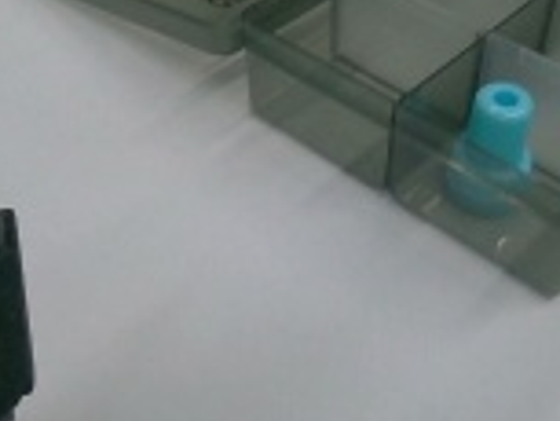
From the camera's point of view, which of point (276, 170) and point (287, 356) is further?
point (276, 170)

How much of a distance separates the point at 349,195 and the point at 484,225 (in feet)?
0.158

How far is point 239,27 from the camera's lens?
0.262 m

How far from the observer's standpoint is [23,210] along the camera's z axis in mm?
262

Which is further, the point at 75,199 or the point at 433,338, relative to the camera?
the point at 75,199

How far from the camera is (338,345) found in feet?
0.739

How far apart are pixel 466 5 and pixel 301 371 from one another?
169 mm

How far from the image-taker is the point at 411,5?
266mm

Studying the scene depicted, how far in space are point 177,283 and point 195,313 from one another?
1.2 centimetres

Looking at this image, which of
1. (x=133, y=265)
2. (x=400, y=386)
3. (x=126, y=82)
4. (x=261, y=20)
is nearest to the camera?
(x=400, y=386)

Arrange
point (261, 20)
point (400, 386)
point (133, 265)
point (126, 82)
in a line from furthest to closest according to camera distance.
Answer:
1. point (126, 82)
2. point (261, 20)
3. point (133, 265)
4. point (400, 386)

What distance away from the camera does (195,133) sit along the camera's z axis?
11.22 inches

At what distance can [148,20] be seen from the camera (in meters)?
0.311

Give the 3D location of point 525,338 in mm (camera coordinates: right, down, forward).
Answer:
(71, 37, 225)

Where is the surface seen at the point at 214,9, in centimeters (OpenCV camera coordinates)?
(-2.4, -7.6, 29.9)

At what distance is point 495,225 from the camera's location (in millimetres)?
232

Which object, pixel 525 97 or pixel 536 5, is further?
pixel 536 5

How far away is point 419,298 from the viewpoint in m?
0.235

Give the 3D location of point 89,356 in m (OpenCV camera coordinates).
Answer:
(-0.052, 0.040, 0.225)

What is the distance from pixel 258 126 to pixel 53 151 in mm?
71

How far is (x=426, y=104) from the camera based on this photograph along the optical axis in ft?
0.800

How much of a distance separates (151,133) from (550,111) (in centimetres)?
13.7

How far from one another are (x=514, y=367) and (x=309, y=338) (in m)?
0.058
